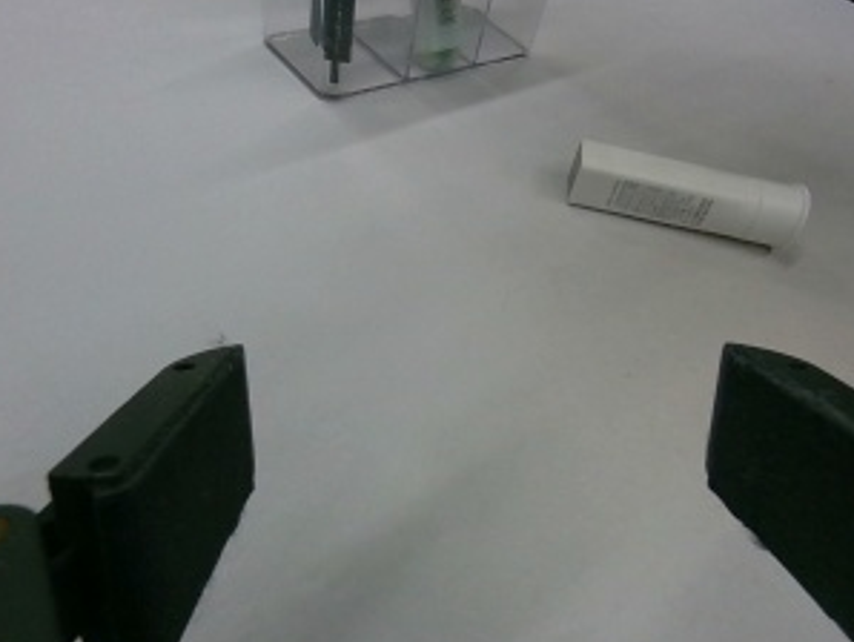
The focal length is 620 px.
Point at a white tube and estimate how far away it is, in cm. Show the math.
Pixel: (686, 193)
Opposite edges: (570, 171), (805, 221)
Size in the image = √((805 - 570)² + (221 - 171)²) = 240 px
True size ≈ 9.2 cm
Depth = focal length × true size / size in the image = 620 × 9.2 / 240 = 23.8 cm
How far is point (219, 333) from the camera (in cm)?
18.0
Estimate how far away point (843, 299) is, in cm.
24.3
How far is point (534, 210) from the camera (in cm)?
24.4
